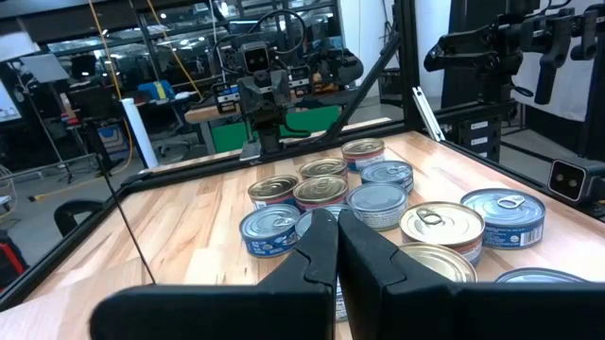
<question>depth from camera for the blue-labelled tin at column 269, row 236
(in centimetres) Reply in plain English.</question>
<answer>Depth: 35.0 cm.</answer>
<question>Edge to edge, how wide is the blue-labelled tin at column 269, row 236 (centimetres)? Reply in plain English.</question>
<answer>roughly 6.7 cm</answer>
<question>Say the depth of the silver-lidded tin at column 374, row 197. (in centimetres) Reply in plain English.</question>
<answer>Around 38.1 cm.</answer>
